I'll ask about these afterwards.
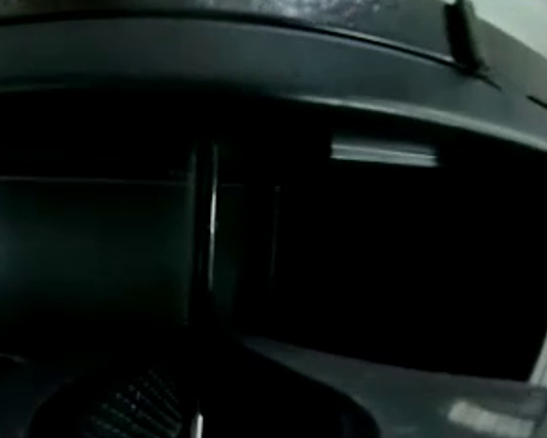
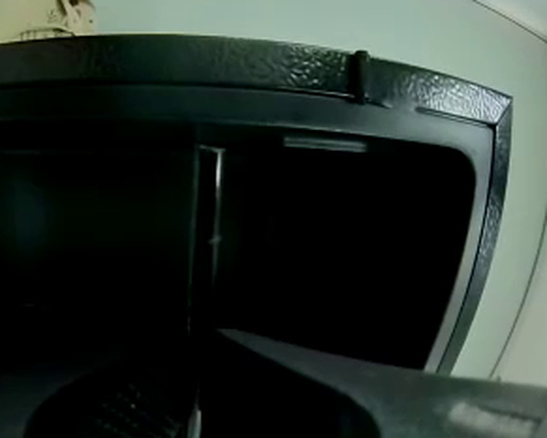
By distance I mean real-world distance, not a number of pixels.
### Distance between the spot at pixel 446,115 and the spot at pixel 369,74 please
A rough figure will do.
5 cm

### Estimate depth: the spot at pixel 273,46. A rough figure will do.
11 cm

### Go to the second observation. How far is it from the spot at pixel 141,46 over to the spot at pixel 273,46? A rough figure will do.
5 cm

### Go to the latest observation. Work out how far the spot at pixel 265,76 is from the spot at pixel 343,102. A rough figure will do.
4 cm

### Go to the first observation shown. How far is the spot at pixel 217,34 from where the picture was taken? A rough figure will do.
5 cm

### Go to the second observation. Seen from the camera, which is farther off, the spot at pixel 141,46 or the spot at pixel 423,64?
The spot at pixel 423,64

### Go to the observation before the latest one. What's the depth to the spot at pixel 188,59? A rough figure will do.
5 cm

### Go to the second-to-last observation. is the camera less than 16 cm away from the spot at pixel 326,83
Yes

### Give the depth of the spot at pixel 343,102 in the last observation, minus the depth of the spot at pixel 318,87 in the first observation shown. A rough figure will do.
6 cm

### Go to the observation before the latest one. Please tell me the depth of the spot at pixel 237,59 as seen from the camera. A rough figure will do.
6 cm

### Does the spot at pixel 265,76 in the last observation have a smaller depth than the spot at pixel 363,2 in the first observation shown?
No

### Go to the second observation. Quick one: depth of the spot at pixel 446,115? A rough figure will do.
14 cm

